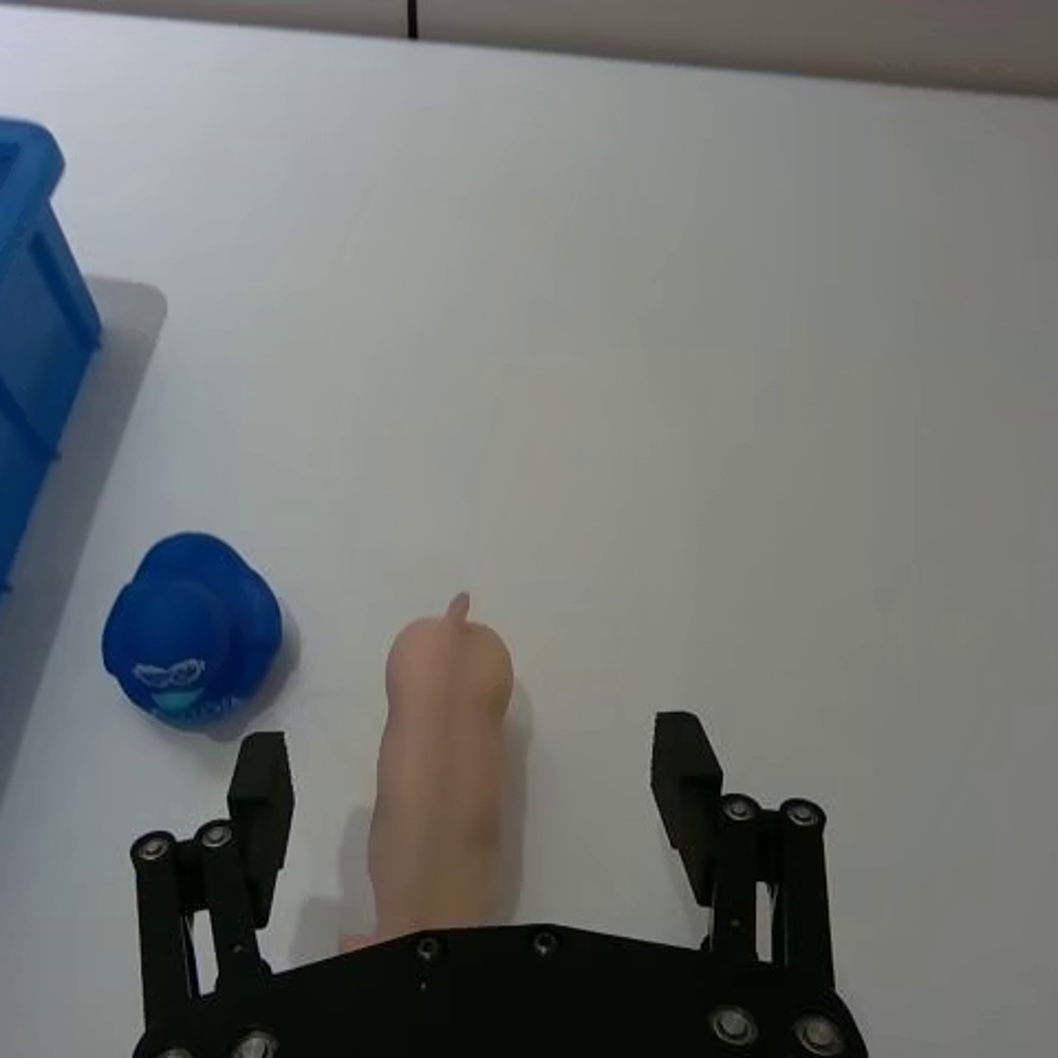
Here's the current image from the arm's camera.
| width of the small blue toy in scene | 4.2cm |
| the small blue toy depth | 20.6cm |
